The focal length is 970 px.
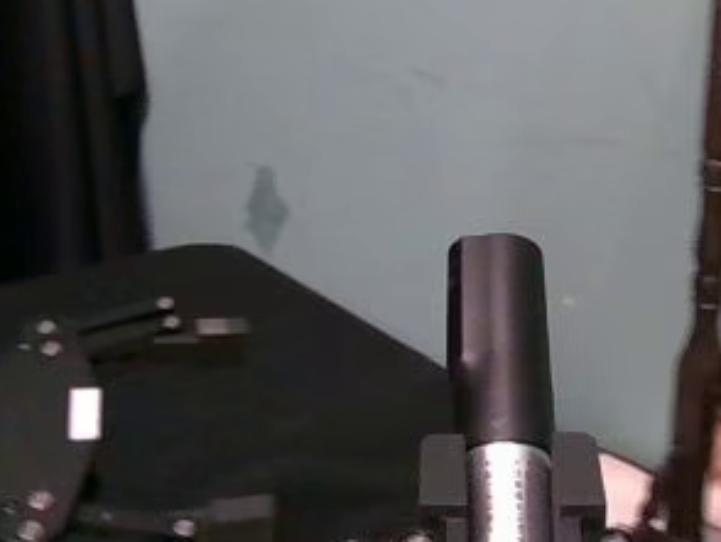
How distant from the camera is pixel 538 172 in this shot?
0.514 meters

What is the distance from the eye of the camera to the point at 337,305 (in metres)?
0.719

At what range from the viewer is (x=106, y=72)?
92.9 cm

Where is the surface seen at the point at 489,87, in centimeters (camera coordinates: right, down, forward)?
(7.2, -10.3, 53.2)

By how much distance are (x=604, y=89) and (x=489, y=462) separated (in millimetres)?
350

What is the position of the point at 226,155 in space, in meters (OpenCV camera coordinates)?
(-0.110, -0.098, 0.819)

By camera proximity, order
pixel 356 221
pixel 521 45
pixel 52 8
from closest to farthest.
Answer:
pixel 521 45, pixel 356 221, pixel 52 8

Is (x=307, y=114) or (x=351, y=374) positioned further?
(x=307, y=114)

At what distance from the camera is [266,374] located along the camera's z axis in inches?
23.63

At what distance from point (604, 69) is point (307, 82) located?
0.278 metres

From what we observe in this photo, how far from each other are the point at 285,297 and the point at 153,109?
0.330 m

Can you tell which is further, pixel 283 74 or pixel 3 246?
pixel 3 246

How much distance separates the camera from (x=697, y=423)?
0.320 meters

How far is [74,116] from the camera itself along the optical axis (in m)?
0.934

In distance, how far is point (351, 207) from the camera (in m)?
0.679

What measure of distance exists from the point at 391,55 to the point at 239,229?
0.907 feet

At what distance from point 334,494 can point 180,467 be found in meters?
0.086

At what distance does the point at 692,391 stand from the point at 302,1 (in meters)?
0.450

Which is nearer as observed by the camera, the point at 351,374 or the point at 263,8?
the point at 351,374

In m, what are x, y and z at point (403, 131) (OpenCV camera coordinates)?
(0.027, -0.088, 0.603)

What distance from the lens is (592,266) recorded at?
50.0cm

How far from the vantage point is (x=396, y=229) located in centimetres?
64.1

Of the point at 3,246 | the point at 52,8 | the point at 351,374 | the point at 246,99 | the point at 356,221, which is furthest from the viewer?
the point at 3,246
